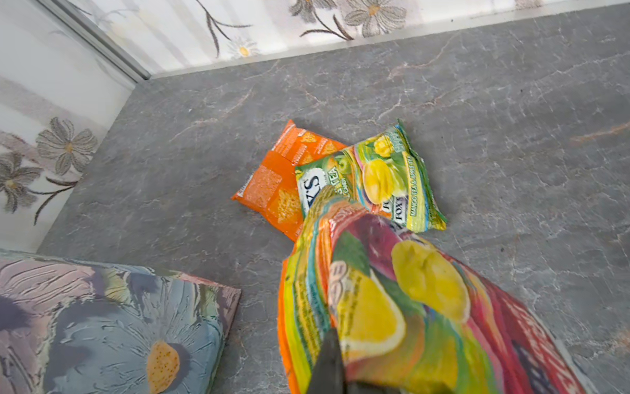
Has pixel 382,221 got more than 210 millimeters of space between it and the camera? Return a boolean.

False

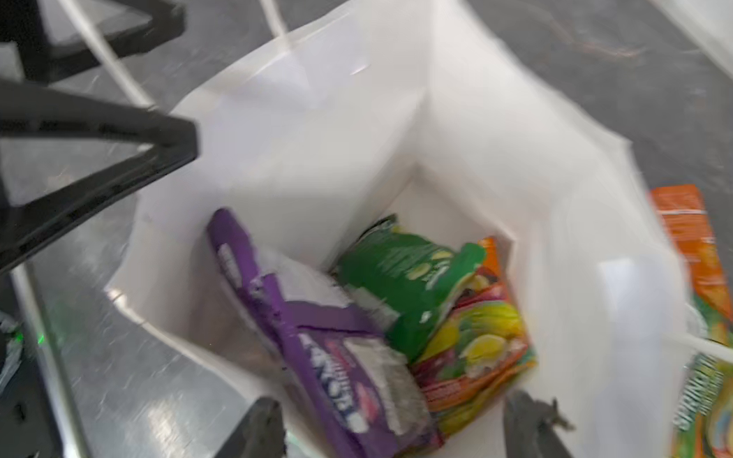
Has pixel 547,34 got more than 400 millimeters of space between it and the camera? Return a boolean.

True

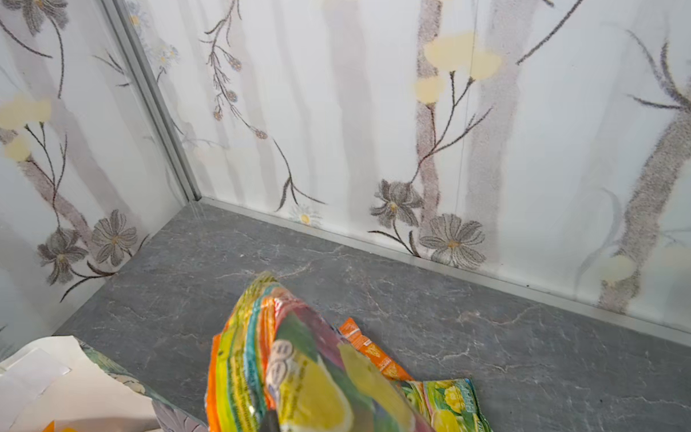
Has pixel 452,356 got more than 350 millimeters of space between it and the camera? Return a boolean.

True

